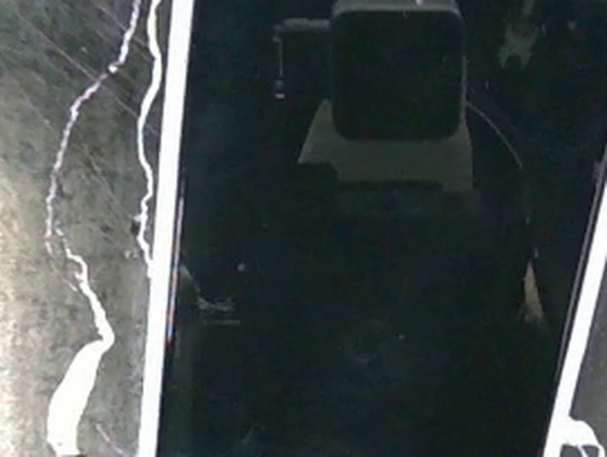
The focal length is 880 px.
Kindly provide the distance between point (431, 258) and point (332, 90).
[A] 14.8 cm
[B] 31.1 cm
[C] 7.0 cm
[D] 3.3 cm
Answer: [D] 3.3 cm
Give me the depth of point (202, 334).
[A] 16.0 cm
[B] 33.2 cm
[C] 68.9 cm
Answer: [A] 16.0 cm
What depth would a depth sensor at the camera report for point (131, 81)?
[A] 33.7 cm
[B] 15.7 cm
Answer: [B] 15.7 cm
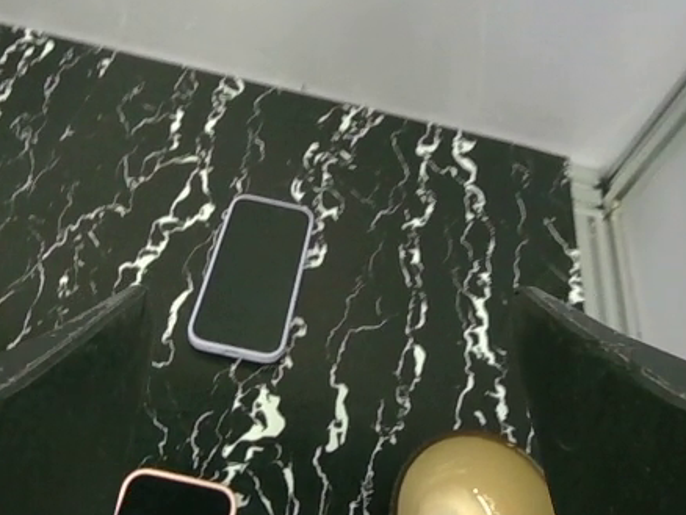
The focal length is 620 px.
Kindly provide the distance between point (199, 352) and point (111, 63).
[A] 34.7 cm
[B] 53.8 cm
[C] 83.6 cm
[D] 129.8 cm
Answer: [A] 34.7 cm
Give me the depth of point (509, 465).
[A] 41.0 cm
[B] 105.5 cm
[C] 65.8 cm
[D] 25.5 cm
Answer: [A] 41.0 cm
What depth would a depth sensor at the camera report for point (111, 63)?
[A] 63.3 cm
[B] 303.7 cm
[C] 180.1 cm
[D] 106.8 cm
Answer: [A] 63.3 cm
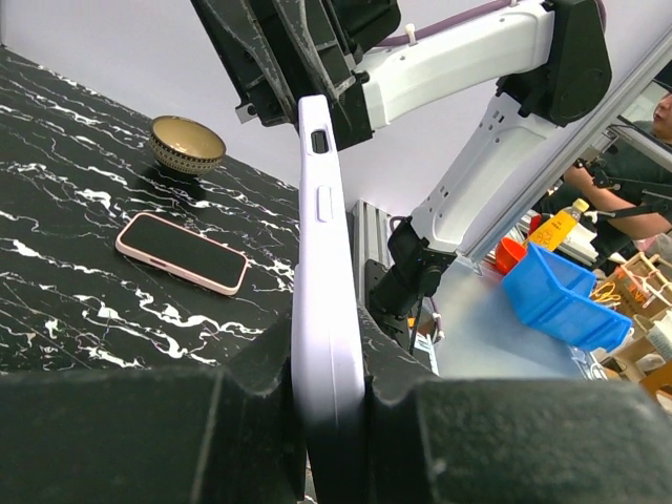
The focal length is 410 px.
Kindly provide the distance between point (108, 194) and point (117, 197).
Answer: 1.1 cm
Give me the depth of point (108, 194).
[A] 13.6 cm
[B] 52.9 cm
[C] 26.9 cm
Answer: [B] 52.9 cm
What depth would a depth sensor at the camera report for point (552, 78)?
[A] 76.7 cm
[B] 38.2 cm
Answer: [B] 38.2 cm
